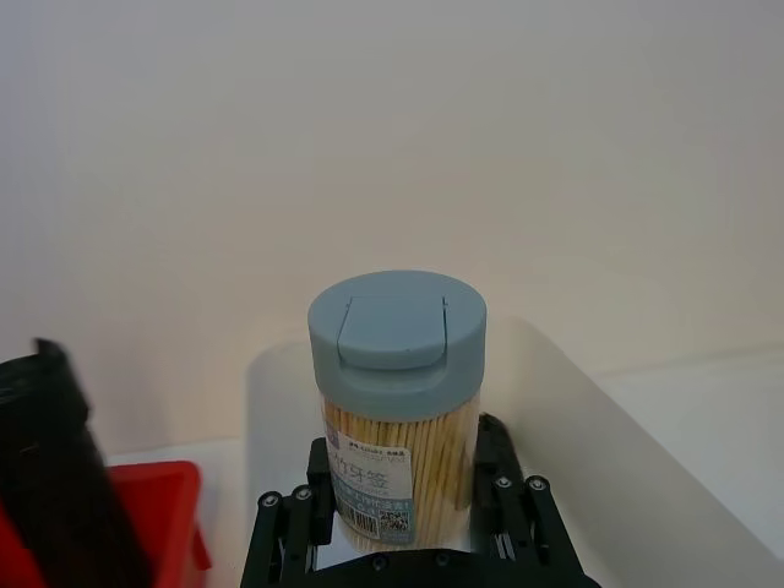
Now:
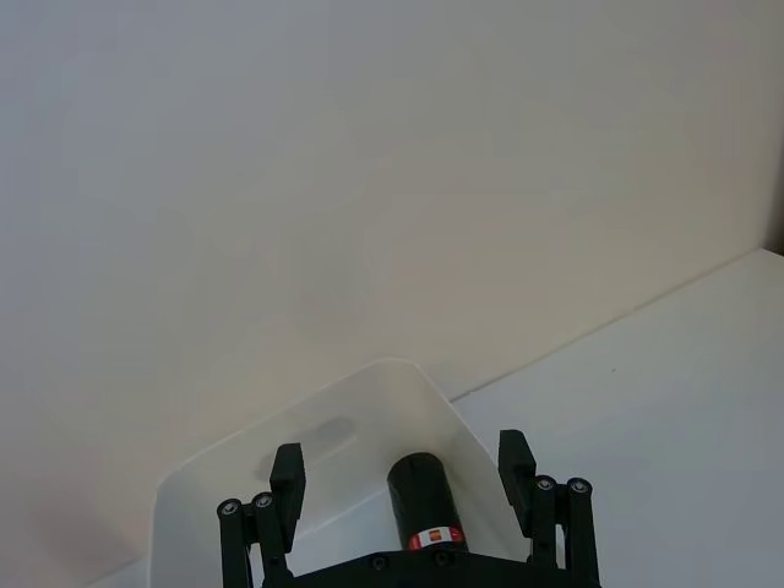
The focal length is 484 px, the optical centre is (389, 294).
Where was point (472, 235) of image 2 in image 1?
[597, 221]
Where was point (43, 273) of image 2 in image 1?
[227, 109]
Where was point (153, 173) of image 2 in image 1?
[362, 50]
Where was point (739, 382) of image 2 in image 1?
out of view
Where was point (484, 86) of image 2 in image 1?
[663, 79]
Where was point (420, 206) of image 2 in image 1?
[566, 173]
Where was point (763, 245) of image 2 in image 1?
out of view
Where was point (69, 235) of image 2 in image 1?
[265, 81]
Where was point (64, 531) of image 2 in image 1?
[119, 384]
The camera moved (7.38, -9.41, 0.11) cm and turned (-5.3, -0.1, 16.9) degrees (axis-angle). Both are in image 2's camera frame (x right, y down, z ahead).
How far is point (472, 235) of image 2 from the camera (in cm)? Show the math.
In image 1: (597, 221)
Lens distortion: small
Corrected for the turn = (597, 221) rotated by (5.3, 0.1, -16.9) degrees = (565, 116)
Disparity in y = 116 - 235 = -119 px
Pixels from centre = 116 - 294 = -178 px
Depth = (focal length * move down - pixels from centre * move ahead) / disparity = (484 * (-9.41) - (-178) * 0.11) / (-119) = (-4554.44 - (-19.58)) / (-119) = -4534.86 / (-119) = 38.1 cm
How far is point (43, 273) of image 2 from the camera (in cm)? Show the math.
In image 1: (227, 109)
Lens distortion: small
Corrected for the turn = (227, 109) rotated by (5.3, 0.1, -16.9) degrees = (167, 115)
Disparity in y = 115 - 273 = -158 px
Pixels from centre = 115 - 294 = -179 px
Depth = (focal length * move down - pixels from centre * move ahead) / disparity = (484 * (-9.41) - (-179) * 0.11) / (-158) = (-4554.44 - (-19.69)) / (-158) = -4534.75 / (-158) = 28.7 cm
